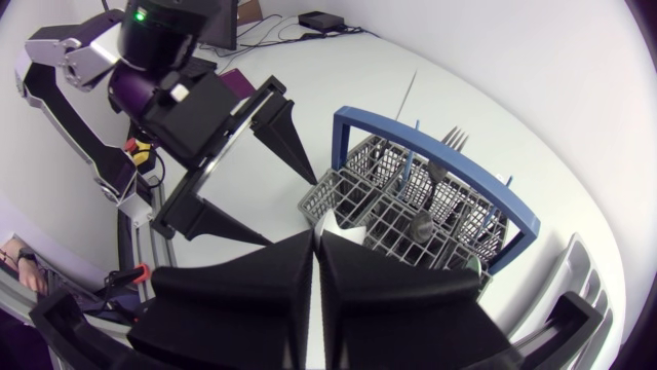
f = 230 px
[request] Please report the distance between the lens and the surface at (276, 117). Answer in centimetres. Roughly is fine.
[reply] 18 centimetres
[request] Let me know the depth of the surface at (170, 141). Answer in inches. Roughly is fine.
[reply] 5 inches
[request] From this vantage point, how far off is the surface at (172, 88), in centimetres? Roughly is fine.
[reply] 12 centimetres
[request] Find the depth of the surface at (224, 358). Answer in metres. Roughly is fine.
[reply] 0.03 metres
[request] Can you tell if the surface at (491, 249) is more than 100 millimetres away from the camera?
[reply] Yes
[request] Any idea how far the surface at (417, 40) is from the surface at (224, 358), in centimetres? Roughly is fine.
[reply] 90 centimetres
